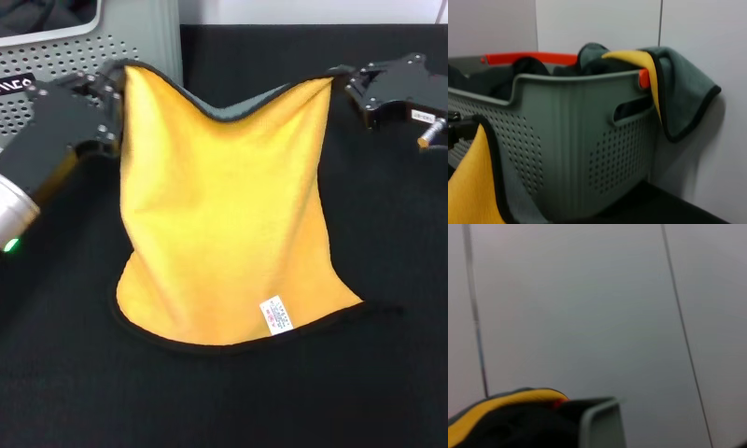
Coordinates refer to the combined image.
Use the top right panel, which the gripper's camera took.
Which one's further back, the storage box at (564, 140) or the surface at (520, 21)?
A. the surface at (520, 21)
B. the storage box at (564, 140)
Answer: A.
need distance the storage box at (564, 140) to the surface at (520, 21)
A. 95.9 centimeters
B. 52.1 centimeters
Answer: B.
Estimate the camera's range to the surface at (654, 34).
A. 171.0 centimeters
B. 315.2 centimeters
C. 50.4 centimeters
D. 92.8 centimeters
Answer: C.
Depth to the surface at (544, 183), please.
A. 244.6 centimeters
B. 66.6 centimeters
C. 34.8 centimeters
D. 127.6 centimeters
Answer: C.
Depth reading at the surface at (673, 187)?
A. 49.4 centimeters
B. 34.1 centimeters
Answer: A.
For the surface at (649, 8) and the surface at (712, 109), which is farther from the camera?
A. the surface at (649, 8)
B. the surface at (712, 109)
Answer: A.
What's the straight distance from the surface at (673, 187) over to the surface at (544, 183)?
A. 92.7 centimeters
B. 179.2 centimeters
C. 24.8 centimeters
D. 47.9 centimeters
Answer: C.
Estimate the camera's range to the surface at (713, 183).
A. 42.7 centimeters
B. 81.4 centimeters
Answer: A.
